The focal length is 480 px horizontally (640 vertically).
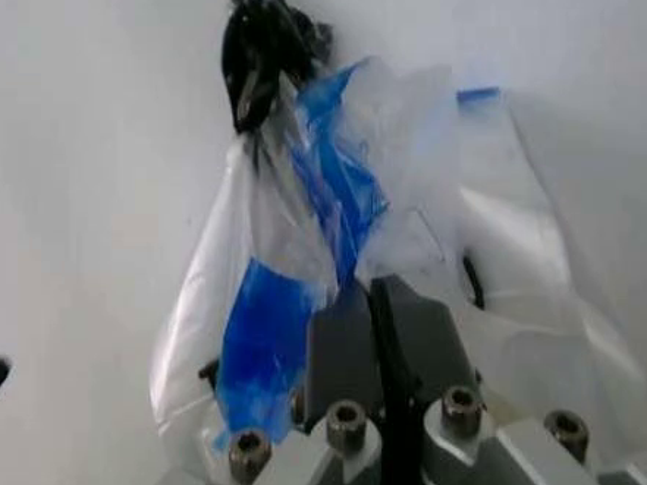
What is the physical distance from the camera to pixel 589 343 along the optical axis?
0.230m

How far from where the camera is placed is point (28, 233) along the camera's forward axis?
48.2cm

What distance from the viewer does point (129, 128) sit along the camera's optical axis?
412 mm

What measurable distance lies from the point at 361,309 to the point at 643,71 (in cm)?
25.7

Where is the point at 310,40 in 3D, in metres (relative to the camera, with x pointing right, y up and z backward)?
(-0.009, 0.101, -0.325)

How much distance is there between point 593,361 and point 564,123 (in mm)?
125

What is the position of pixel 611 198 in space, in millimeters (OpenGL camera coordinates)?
(182, 21, -303)

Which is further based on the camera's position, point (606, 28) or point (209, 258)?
point (209, 258)

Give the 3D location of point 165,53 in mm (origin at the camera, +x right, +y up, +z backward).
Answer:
(-126, 112, -385)

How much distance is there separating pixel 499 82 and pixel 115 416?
0.445 m

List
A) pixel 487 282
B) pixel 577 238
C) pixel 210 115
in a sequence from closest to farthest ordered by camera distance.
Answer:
pixel 487 282 < pixel 577 238 < pixel 210 115

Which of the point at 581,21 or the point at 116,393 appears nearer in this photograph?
the point at 581,21

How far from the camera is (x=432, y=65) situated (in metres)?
0.321

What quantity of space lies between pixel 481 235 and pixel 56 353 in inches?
18.35

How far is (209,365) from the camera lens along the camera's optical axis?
0.352m

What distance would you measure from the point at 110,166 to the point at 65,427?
0.259 metres

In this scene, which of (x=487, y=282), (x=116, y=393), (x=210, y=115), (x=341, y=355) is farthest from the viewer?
(x=116, y=393)

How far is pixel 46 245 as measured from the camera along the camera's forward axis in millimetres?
477

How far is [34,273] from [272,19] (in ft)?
1.134

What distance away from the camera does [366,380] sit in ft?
0.325

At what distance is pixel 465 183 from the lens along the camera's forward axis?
0.254 meters

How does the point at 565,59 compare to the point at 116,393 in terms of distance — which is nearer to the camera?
the point at 565,59

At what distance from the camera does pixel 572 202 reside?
311 millimetres
